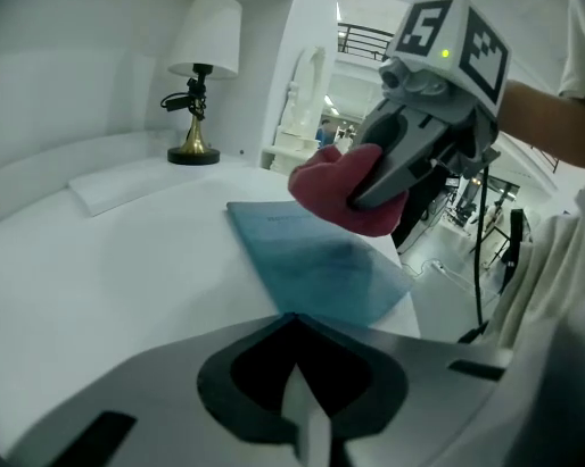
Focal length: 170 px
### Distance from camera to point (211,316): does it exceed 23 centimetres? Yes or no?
no

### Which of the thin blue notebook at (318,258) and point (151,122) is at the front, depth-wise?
Of the thin blue notebook at (318,258) and point (151,122), the one in front from the camera's view is the thin blue notebook at (318,258).

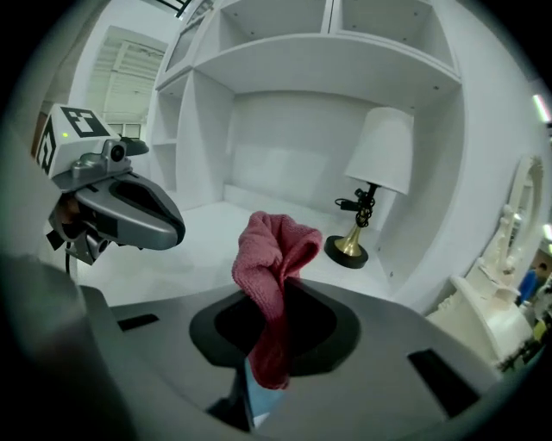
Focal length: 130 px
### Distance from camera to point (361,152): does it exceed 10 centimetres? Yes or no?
yes

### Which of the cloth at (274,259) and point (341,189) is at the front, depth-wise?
Of the cloth at (274,259) and point (341,189), the one in front from the camera's view is the cloth at (274,259).

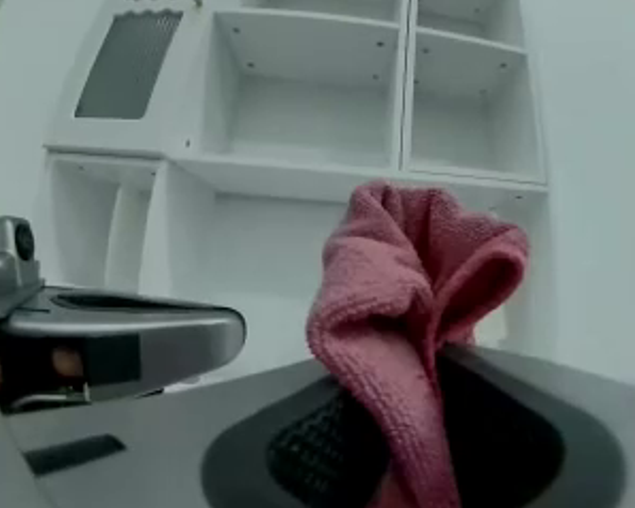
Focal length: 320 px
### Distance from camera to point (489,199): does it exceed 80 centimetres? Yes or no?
no

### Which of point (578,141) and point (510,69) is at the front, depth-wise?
Of point (578,141) and point (510,69), the one in front from the camera's view is point (510,69).

